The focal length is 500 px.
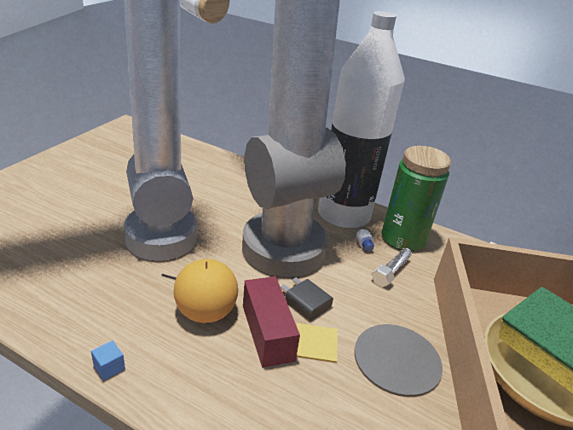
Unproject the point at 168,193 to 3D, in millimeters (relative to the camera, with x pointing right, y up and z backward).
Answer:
(-150, 28, -625)

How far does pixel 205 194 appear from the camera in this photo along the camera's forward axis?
82.5cm

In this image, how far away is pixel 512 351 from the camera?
59.7 cm

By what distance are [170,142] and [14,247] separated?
0.272 m

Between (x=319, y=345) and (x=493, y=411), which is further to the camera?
(x=319, y=345)

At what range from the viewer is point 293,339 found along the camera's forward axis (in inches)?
21.19

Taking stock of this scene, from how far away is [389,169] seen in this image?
289.5cm

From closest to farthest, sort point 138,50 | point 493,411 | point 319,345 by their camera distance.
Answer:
point 493,411 < point 138,50 < point 319,345

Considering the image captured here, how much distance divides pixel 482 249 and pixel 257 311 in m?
0.309

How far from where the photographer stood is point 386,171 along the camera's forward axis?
286.7cm

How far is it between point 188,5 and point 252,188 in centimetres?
38.2

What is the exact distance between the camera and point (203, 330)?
584 millimetres

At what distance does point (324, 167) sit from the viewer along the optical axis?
0.611 meters

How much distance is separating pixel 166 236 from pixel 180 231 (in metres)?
0.021

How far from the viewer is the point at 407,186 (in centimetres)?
69.4

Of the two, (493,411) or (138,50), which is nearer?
(493,411)

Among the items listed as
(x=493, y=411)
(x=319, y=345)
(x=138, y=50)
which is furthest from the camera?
(x=319, y=345)

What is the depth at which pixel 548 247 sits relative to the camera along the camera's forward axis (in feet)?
7.894

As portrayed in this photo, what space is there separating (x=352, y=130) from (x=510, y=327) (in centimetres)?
31.9

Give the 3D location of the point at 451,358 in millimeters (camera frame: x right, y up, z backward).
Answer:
(190, -165, -579)

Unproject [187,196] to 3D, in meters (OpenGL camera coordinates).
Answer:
(-0.128, 0.024, -0.638)

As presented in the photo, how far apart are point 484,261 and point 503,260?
23mm
